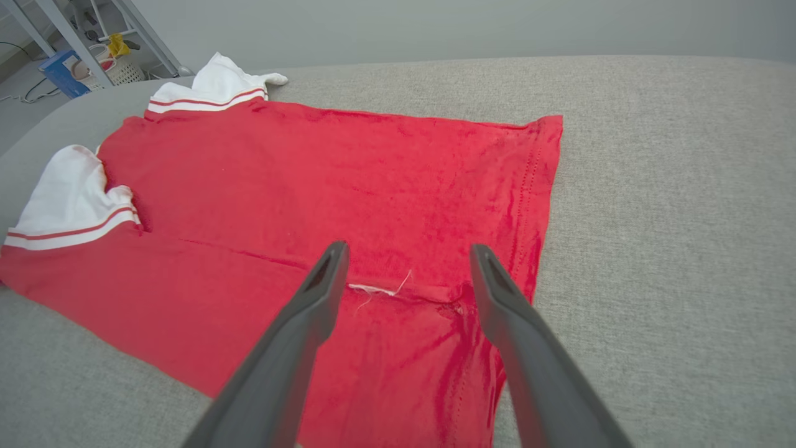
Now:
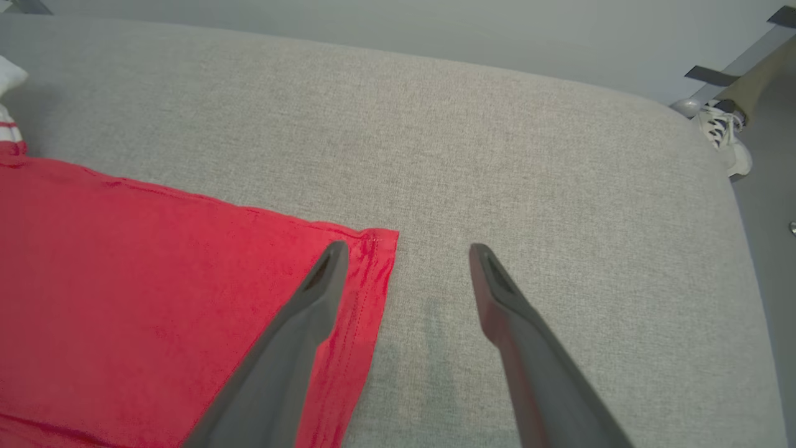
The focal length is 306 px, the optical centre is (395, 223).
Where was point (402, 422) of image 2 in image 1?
[599, 336]
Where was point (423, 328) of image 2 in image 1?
[600, 246]
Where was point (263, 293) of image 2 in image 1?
[430, 219]
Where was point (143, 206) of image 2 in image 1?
[319, 166]
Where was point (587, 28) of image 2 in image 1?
[686, 22]
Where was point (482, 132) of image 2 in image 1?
[613, 91]
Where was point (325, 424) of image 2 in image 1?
hidden
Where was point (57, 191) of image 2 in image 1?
[250, 162]
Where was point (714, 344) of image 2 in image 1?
out of view
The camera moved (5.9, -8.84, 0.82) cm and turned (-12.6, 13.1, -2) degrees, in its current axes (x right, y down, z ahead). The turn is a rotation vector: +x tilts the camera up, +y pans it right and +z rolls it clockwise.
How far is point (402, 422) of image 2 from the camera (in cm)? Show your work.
In image 1: (599, 336)
Lens distortion: small
Corrected for the turn = (599, 336) rotated by (12.6, -13.1, 2) degrees = (500, 261)
Disparity in y = 261 - 422 = -161 px
Pixels from centre = 261 - 223 = 38 px
Depth = (focal length · move down - pixels from centre · move ahead) / disparity = (306 · (-8.84) - 38 · 0.82) / (-161) = (-2705.04 - 31.16) / (-161) = -2736.2 / (-161) = 17.0 cm
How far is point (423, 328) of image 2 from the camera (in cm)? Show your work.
In image 1: (600, 246)
Lens distortion: small
Corrected for the turn = (600, 246) rotated by (12.6, -13.1, 2) degrees = (512, 185)
Disparity in y = 185 - 328 = -143 px
Pixels from centre = 185 - 223 = -38 px
Depth = (focal length · move down - pixels from centre · move ahead) / disparity = (306 · (-8.84) - (-38) · 0.82) / (-143) = (-2705.04 - (-31.16)) / (-143) = -2673.88 / (-143) = 18.7 cm
